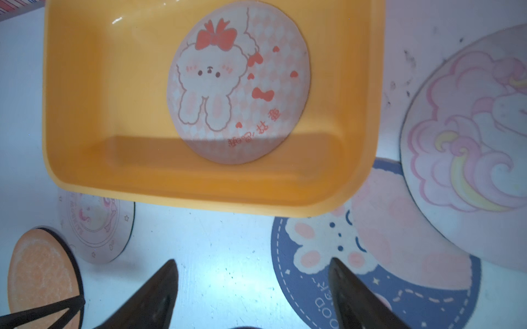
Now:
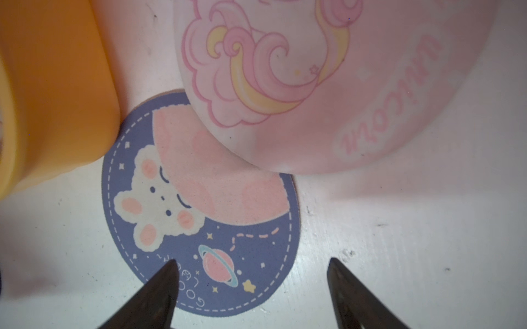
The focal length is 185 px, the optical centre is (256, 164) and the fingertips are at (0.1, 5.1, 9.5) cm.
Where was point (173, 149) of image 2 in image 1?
[367, 201]
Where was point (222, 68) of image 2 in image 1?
[444, 161]
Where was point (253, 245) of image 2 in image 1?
[420, 304]
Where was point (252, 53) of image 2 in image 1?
[476, 159]
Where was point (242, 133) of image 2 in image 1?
[447, 214]
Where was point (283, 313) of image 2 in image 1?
out of view
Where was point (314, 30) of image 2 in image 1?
out of view
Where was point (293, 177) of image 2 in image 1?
[480, 261]
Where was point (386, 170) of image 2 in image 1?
out of view
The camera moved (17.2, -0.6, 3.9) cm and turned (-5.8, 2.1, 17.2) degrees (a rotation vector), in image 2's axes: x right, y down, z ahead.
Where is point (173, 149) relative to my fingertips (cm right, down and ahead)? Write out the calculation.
Same point in image 1: (367, 201)
Lens distortion: small
Without the rotation = (367, 201) rotated by (5.8, -2.1, -17.2) degrees = (360, 149)
Parallax in x = 360 - 173 = 187 px
Pixels from centre = 360 - 256 = 104 px
Depth = (focal length * move right - pixels from centre * move ahead) / parallax = (185 * 17.2 - 104 * 3.9) / 187 = (3182 - 405.6) / 187 = 2776.4 / 187 = 14.8 cm
Right of the camera = (x - centre x) * depth / focal length = (173 - 256) * 14.8 / 185 = -6.6 cm
Down from the camera = (y - centre y) * depth / focal length = (149 - 164) * 14.8 / 185 = -1.2 cm
Offset = (right, down, depth) - fingertips = (-6.6, -1.2, 14.8) - (0.1, 5.1, 9.5) = (-6.7, -6.3, 5.3) cm
Between the fingers? no
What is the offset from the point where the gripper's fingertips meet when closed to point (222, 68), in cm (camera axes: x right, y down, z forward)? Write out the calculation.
Same point in image 1: (444, 161)
Lens distortion: small
Without the rotation = (444, 161) rotated by (5.8, -2.1, -17.2) degrees = (423, 89)
Parallax in x = 423 - 222 = 201 px
Pixels from centre = 423 - 256 = 167 px
Depth = (focal length * move right - pixels from centre * move ahead) / parallax = (185 * 17.2 - 167 * 3.9) / 201 = (3182 - 651.3) / 201 = 2530.7 / 201 = 12.6 cm
Right of the camera: about -2.3 cm
Down from the camera: about -6.1 cm
Offset = (right, down, depth) - fingertips = (-2.3, -6.1, 12.6) - (0.1, 5.1, 9.5) = (-2.4, -11.2, 3.1) cm
Between the fingers? no
